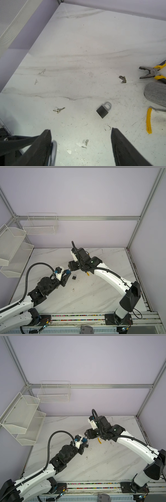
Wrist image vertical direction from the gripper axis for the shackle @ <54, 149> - Down
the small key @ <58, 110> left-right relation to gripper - Left
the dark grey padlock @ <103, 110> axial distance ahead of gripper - 18.3cm
